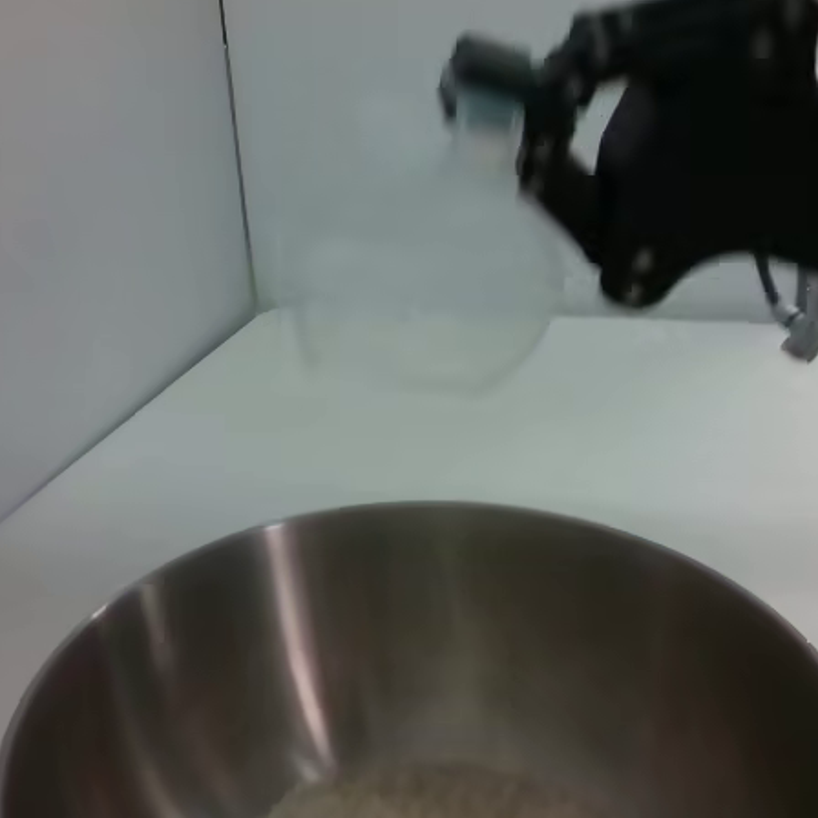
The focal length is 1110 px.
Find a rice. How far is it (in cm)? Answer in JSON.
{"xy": [450, 789], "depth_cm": 37.8}
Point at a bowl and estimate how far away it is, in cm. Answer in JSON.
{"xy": [559, 652], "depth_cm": 37.3}
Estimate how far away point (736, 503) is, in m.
0.543
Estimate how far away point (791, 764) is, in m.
0.296
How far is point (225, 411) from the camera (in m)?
0.711
